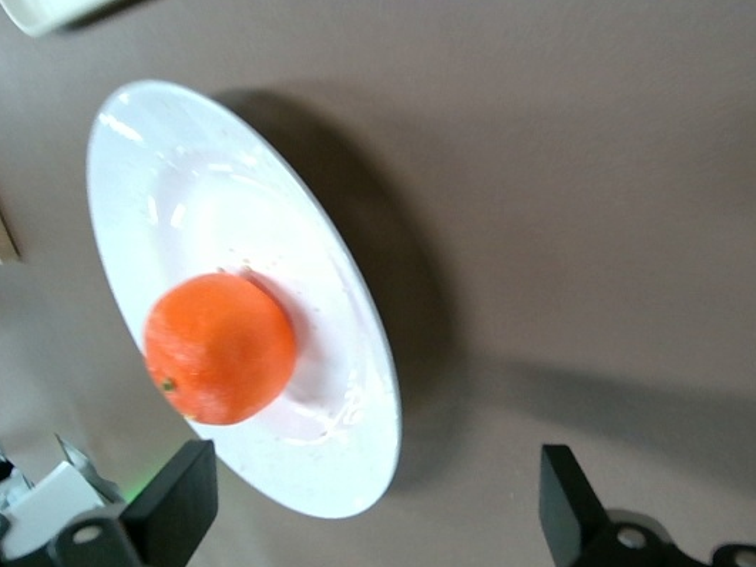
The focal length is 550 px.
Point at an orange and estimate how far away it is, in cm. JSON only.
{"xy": [218, 335], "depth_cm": 25.1}
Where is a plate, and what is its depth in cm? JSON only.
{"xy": [192, 195], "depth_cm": 28.6}
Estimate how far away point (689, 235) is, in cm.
15.2
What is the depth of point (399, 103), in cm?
19.6
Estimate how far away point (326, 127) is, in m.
0.22
